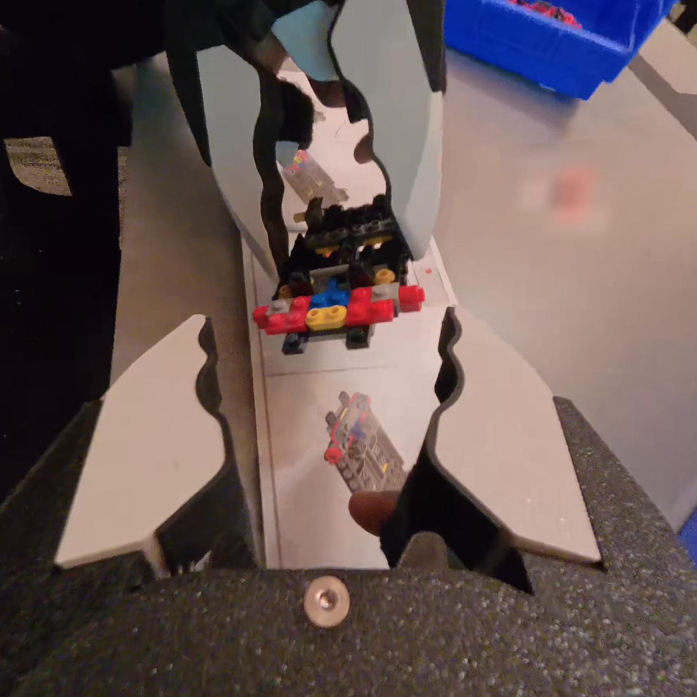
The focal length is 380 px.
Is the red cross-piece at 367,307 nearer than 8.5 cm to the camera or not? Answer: no
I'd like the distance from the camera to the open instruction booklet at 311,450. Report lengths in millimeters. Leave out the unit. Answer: 177
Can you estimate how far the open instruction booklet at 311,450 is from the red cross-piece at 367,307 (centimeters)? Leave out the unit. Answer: 7.9
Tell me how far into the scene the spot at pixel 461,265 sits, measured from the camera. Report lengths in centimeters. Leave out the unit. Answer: 25.6
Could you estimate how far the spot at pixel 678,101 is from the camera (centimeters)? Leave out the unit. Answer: 46.8
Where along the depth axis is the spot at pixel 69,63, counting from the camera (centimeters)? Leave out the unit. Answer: 28.2
